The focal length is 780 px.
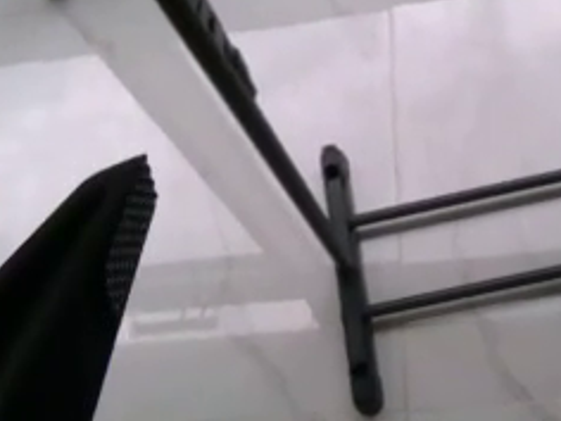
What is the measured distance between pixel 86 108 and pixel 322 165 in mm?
458

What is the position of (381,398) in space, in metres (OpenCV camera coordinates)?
(0.135, 0.250, 1.027)

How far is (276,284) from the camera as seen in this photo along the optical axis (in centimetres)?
115.2

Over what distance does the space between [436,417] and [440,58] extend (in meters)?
0.573

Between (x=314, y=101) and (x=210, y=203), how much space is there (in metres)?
0.238

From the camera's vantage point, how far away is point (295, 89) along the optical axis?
1.290m

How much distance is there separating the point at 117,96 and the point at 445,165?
0.587m

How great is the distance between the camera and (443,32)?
4.135 ft

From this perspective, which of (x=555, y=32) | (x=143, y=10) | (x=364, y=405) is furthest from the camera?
(x=143, y=10)

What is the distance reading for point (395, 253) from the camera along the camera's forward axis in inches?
44.40

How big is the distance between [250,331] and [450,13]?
618 millimetres

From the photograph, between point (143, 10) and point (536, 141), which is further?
point (143, 10)

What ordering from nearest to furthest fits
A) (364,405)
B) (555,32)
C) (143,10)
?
(364,405), (555,32), (143,10)

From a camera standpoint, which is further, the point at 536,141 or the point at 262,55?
the point at 262,55

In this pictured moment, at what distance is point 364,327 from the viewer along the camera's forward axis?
1.060 metres

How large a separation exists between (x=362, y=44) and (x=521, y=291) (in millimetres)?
503

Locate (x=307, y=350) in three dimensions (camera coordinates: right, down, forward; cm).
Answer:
(3.9, 19.7, 109.6)

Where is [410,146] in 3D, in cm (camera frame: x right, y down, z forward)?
(20.1, -10.0, 119.0)

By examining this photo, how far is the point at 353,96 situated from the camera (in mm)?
1257

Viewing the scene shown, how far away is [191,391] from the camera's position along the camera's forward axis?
1114mm

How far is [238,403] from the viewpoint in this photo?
109.0 cm

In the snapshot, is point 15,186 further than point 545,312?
Yes

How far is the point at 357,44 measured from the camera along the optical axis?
129.6cm
